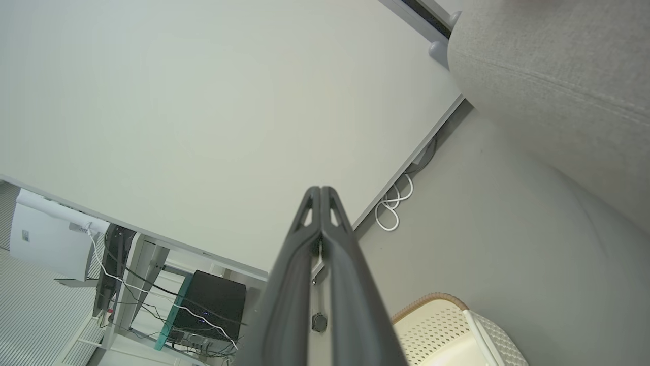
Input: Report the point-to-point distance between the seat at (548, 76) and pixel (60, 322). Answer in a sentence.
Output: The distance is about 140.8 inches.
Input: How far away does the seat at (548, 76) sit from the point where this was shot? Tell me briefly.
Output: Roughly 8.2 inches.
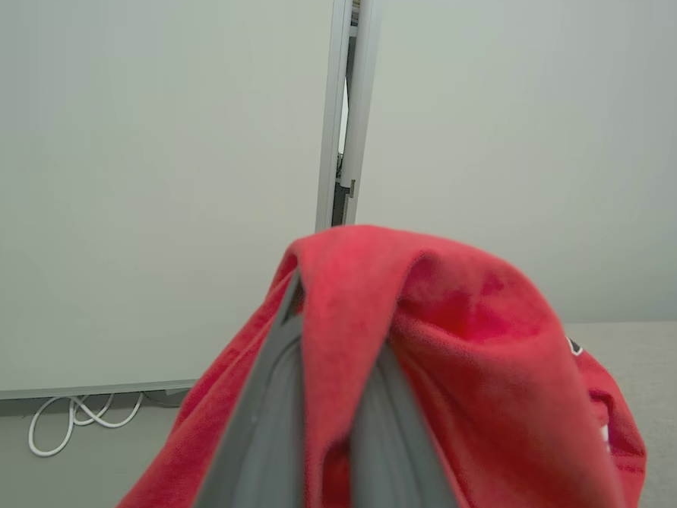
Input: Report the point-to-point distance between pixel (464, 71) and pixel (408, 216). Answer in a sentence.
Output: The distance is about 10.6 inches.
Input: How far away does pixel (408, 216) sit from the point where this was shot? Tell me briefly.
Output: Roughly 28.4 inches.
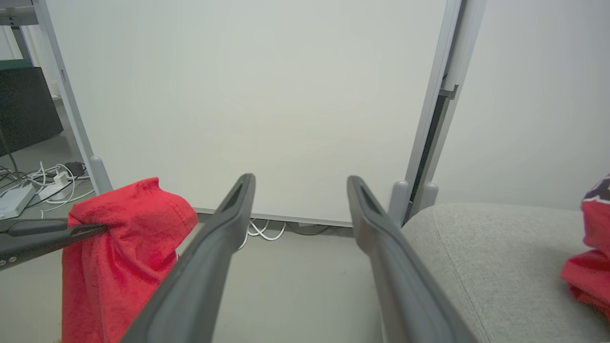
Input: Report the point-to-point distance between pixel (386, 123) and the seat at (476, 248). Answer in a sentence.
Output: The distance is about 14.5 inches.
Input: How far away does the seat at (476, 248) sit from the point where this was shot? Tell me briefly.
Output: Roughly 11.1 inches.
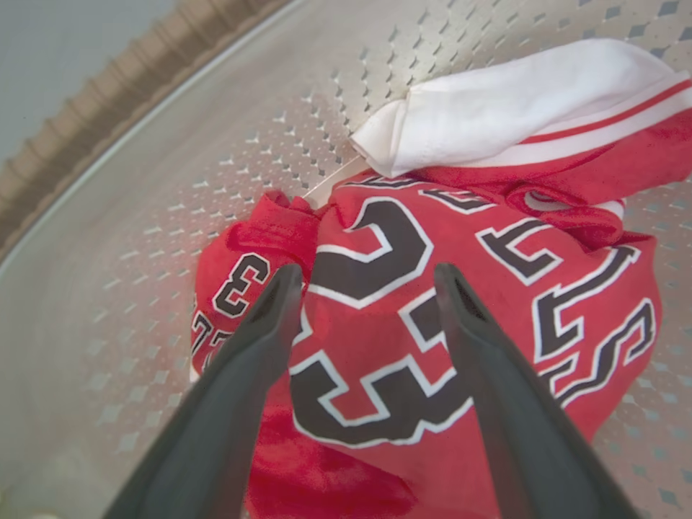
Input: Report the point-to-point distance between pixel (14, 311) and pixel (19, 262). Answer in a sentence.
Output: The distance is about 0.7 inches.
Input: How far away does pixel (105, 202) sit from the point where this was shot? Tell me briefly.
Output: Roughly 5.0 inches.
